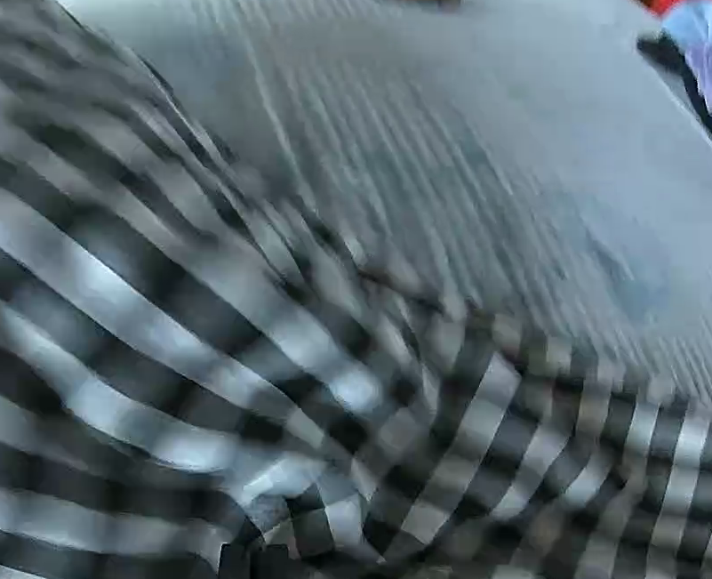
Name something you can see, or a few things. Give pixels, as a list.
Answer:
- checked garment (31, 331)

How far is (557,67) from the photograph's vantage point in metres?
0.445

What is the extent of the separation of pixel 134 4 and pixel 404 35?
0.210 metres

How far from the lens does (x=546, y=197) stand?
0.326 m

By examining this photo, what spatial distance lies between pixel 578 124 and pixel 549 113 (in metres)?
0.026

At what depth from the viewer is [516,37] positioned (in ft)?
1.506

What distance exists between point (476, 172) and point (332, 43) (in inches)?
5.82

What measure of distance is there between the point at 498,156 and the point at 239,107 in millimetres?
160

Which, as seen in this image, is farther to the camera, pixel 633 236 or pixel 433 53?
pixel 433 53

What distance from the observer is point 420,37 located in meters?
0.409

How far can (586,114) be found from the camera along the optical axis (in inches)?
16.00

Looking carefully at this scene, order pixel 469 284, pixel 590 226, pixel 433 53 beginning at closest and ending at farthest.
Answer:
pixel 469 284
pixel 590 226
pixel 433 53

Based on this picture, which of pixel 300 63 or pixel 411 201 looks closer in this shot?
pixel 411 201

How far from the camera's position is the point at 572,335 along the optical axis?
0.880 ft

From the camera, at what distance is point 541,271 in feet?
0.944

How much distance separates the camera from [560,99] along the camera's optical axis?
0.409 meters

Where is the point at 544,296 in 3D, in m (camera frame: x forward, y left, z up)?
(0.278, -0.100, 0.000)

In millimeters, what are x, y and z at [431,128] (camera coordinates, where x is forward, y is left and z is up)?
(336, -50, 102)
